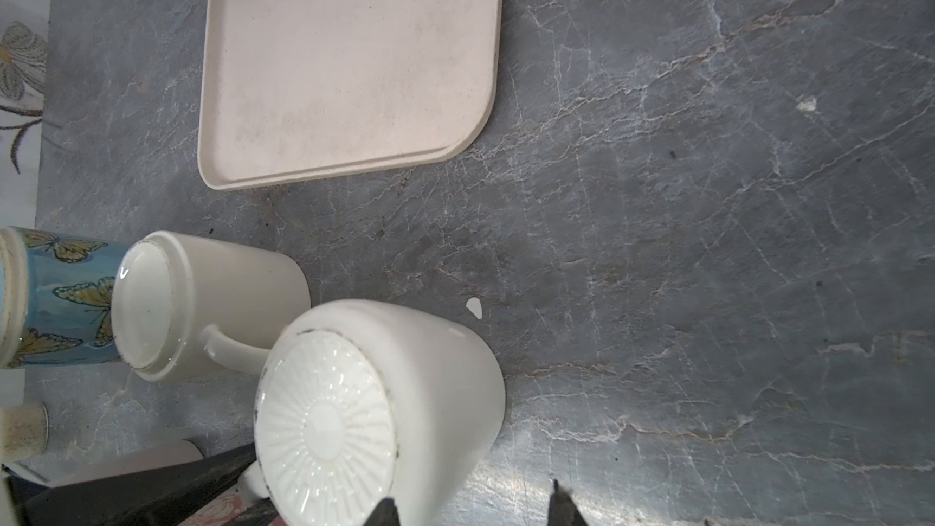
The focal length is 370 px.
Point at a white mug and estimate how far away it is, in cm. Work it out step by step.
Pixel: (206, 301)
Endpoints: (198, 375), (221, 241)
Apparent span = √((221 - 198)² + (375 - 241)²) = 136 px
Real span ≈ 7.7 cm
Depth = focal length · real span / apparent span = 370 · 7.7 / 136 = 20.9 cm
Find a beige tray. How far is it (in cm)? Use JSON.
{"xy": [343, 86], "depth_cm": 25.2}
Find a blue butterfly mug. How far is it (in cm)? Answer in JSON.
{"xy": [40, 276], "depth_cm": 21.9}
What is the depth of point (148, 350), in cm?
20.4
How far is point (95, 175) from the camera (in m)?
0.43
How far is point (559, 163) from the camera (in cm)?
18.9
